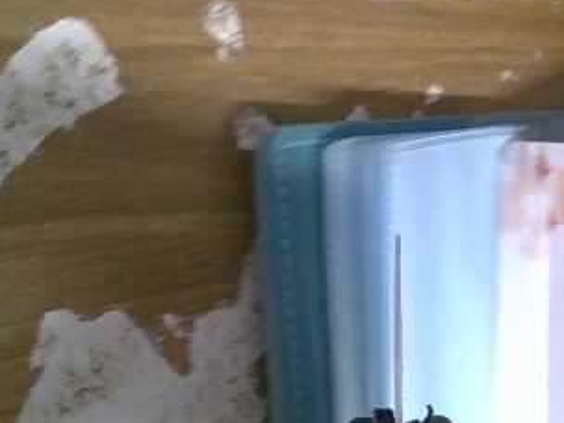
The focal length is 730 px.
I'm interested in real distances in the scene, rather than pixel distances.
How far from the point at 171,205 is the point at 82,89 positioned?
0.02 meters

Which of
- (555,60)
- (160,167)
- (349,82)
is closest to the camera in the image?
(160,167)

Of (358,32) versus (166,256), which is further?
(358,32)

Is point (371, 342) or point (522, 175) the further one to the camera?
point (522, 175)

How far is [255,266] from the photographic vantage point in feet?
0.42

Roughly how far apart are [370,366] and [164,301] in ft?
0.12

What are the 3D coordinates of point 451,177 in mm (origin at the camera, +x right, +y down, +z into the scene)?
(32, -6, 134)

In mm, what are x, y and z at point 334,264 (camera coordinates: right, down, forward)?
(9, 9, 125)

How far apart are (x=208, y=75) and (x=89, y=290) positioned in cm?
3.8

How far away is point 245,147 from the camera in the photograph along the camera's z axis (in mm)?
126

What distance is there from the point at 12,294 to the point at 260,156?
44mm

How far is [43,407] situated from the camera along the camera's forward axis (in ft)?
0.35

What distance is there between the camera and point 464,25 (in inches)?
6.29

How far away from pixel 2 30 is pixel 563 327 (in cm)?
12.6

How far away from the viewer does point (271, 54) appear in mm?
128

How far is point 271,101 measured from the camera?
0.13 metres

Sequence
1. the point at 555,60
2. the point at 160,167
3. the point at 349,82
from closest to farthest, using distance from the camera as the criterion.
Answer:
1. the point at 160,167
2. the point at 349,82
3. the point at 555,60

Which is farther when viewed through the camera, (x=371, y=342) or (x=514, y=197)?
(x=514, y=197)

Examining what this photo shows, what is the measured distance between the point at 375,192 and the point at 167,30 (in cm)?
4.2

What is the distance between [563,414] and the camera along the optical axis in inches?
6.30

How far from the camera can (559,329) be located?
6.23 inches

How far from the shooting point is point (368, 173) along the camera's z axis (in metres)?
0.12

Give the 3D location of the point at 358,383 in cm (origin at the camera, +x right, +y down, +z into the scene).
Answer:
(1.4, 3.0, 12.6)
